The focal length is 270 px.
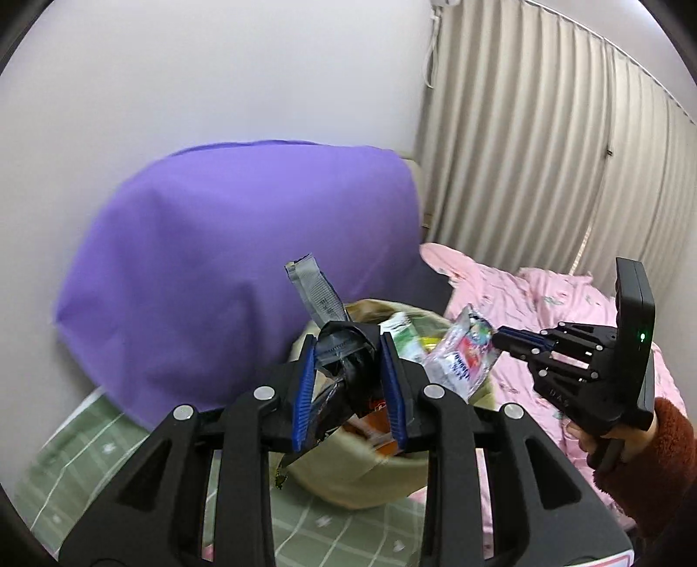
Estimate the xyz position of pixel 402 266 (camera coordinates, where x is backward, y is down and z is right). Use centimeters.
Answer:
(-91.3, -4.8, 19.9)

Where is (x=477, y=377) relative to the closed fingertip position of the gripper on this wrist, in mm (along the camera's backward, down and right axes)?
(-70, 49, 115)

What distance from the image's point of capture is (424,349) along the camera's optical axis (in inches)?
11.94

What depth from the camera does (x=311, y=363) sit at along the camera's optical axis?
95mm

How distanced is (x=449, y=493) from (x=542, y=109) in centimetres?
200.7

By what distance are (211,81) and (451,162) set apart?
174.2cm

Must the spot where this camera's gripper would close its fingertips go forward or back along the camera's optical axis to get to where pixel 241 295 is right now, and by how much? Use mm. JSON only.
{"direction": "forward", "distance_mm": 141}

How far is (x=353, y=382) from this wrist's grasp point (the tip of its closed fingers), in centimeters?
3.1

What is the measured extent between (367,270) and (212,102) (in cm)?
45.8

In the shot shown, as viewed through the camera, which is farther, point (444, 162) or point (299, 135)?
point (444, 162)

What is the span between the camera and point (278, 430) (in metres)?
0.064

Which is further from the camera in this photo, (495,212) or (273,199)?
(495,212)

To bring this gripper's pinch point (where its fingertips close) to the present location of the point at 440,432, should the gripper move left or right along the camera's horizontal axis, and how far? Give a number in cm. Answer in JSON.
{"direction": "right", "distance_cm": 2.5}

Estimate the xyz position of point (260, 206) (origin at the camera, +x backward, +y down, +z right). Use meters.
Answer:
(-0.295, -0.086, -0.099)

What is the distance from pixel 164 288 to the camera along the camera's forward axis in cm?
22.6

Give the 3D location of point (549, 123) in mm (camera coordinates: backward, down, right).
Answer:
(-1143, -1028, 1347)

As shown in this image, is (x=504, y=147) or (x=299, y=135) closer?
(x=299, y=135)

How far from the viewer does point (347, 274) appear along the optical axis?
49.2 cm

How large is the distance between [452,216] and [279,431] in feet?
6.412

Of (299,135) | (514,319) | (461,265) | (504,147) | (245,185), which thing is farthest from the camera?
(504,147)

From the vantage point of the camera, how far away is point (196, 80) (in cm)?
22.0

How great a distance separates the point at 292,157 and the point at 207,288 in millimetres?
256

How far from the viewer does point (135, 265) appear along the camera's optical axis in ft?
0.659

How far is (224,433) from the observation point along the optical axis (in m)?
0.060

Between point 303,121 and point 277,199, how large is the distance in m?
0.252

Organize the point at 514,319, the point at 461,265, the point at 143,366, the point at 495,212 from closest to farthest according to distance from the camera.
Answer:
the point at 143,366 < the point at 514,319 < the point at 461,265 < the point at 495,212

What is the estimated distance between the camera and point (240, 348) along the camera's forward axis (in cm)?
28.9
